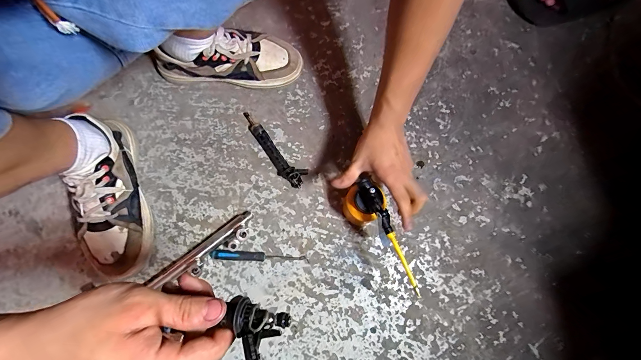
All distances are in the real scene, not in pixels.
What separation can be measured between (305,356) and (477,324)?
0.944 ft

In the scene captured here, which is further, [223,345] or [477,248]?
[477,248]

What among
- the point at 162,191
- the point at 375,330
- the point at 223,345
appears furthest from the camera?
the point at 162,191

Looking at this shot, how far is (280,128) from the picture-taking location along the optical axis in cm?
52.6

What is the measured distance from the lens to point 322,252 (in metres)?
0.48

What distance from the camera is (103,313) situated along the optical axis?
0.17 meters

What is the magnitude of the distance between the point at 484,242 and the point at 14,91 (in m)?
0.61

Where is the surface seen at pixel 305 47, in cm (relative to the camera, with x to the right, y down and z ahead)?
(-3.0, -27.0, 56.3)

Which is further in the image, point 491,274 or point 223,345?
point 491,274

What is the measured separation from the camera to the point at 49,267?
471mm

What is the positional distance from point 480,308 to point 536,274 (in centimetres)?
11.8

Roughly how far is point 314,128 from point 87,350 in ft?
1.43

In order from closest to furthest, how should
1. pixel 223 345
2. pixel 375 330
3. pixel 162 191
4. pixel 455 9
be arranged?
pixel 223 345 → pixel 455 9 → pixel 375 330 → pixel 162 191

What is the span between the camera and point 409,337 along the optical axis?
17.71 inches

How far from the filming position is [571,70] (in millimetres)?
589

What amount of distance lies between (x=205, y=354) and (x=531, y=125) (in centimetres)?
64.3

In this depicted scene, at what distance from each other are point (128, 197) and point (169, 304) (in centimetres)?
32.9

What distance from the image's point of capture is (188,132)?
0.52 metres

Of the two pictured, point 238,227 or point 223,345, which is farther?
point 238,227

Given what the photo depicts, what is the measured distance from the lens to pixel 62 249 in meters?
0.47

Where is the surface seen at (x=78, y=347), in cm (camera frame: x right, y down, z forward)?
(-14.4, 10.0, 16.5)

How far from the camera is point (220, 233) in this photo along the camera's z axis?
0.46 metres

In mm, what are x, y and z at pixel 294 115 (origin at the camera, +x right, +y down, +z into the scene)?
(-51, -125, 535)
